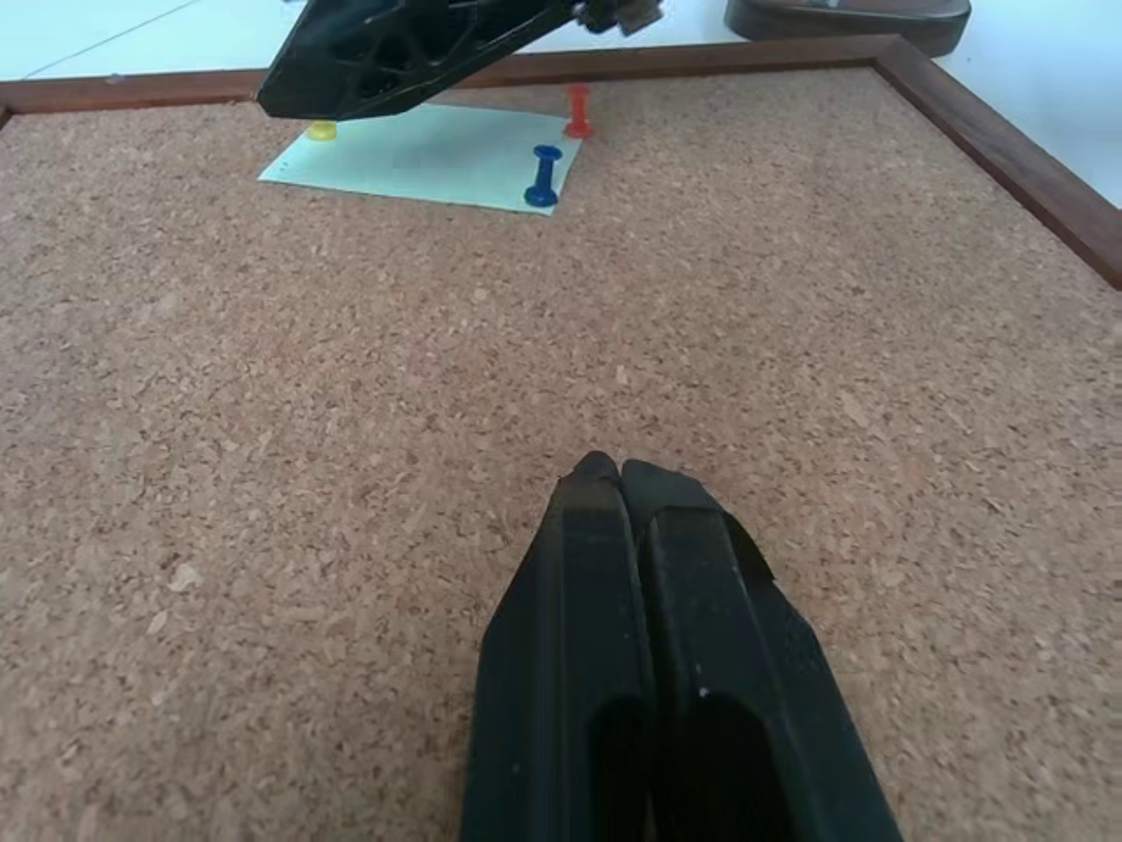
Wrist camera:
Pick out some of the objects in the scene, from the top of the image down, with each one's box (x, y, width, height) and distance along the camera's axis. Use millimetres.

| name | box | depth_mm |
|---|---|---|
| dark brown object | [0, 35, 1122, 253] | 161 |
| cork board | [0, 70, 1120, 770] | 113 |
| red push pin | [565, 84, 29, 55] | 187 |
| light green paper | [259, 105, 321, 109] | 182 |
| yellow push pin | [305, 121, 32, 19] | 189 |
| blue push pin | [524, 146, 39, 61] | 164 |

